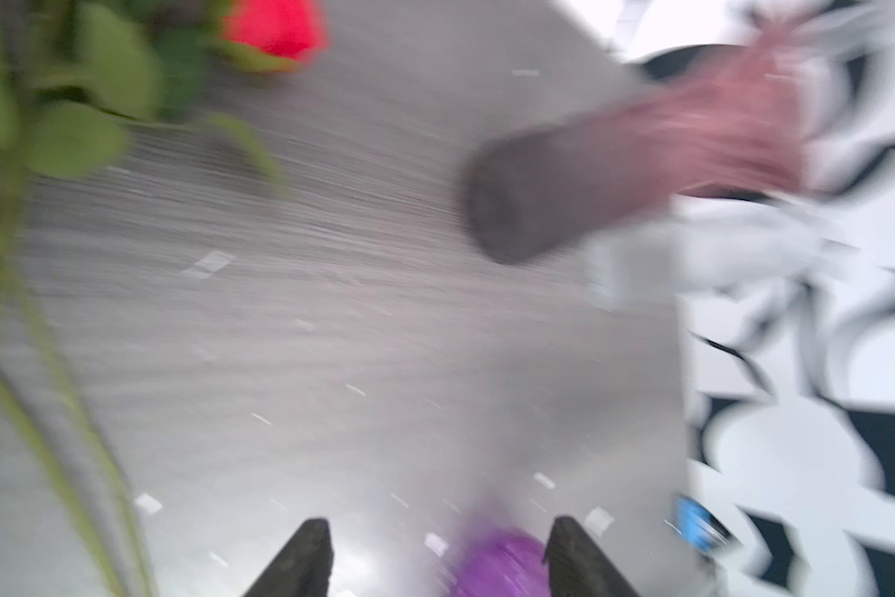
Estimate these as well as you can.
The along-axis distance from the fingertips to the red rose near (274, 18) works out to 19 centimetres.
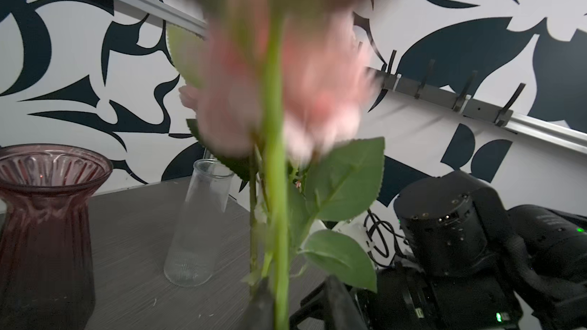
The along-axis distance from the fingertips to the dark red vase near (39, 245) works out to 12 centimetres.
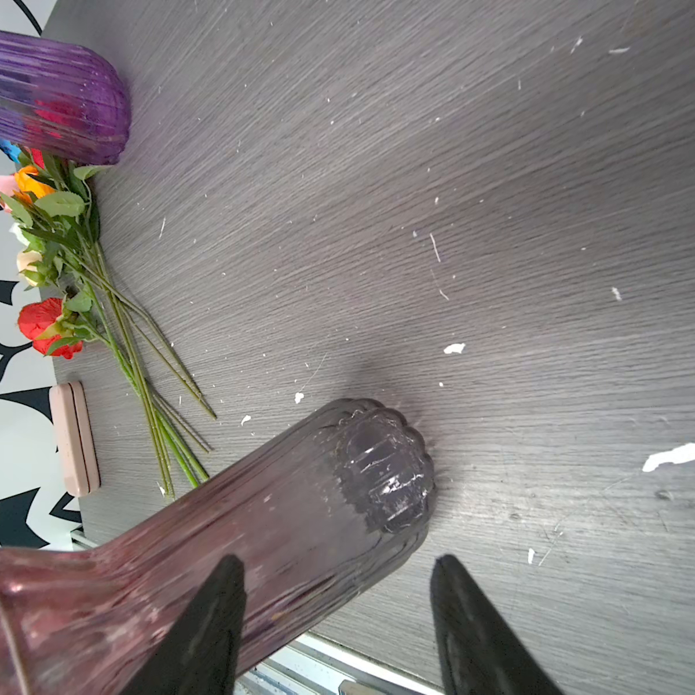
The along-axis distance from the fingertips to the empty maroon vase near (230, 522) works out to 6 centimetres.
